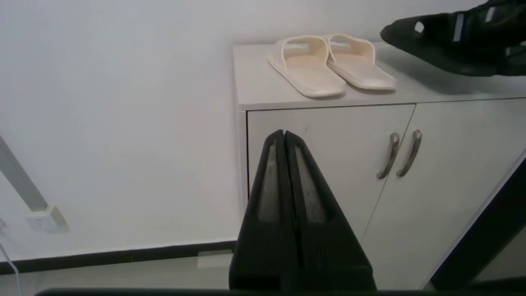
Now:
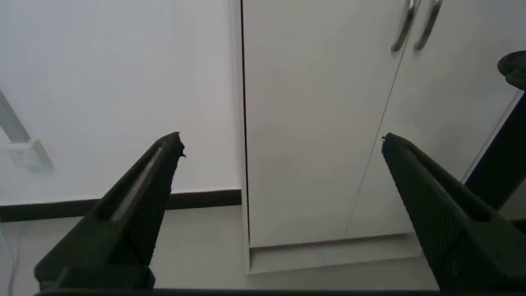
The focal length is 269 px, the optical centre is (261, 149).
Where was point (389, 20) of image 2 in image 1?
[376, 158]
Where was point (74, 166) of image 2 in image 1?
[87, 226]
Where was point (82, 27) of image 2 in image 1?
[97, 119]
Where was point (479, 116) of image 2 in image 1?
[455, 212]
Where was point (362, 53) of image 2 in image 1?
[351, 180]
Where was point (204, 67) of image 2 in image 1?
[209, 146]
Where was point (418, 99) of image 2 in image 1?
[401, 205]
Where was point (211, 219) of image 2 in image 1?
[214, 266]
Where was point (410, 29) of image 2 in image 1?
[394, 162]
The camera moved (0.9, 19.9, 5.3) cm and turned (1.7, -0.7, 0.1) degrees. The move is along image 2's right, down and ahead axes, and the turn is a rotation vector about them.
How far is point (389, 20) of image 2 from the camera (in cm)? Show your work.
Same point in image 1: (376, 158)
Lens distortion: small
With the camera's turn undone = (376, 158) rotated by (-1.7, 0.7, -0.1) degrees = (380, 166)
Parallax in y = 166 - 20 = 146 px
Pixels from centre = 166 - 149 = 17 px
Depth = (focal length * move down - pixels from centre * move ahead) / parallax = (269 * 19.9 - 17 * 5.3) / 146 = (5353.1 - 90.1) / 146 = 5263 / 146 = 36.0 cm
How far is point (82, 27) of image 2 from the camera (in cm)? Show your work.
Same point in image 1: (97, 119)
Lens distortion: small
With the camera's turn undone = (97, 119) rotated by (-1.7, 0.7, -0.1) degrees = (102, 128)
Parallax in y = 128 - 27 = 101 px
Pixels from centre = 128 - 149 = -21 px
Depth = (focal length * move down - pixels from centre * move ahead) / parallax = (269 * 19.9 - (-21) * 5.3) / 101 = (5353.1 - (-111.3)) / 101 = 5464.4 / 101 = 54.1 cm
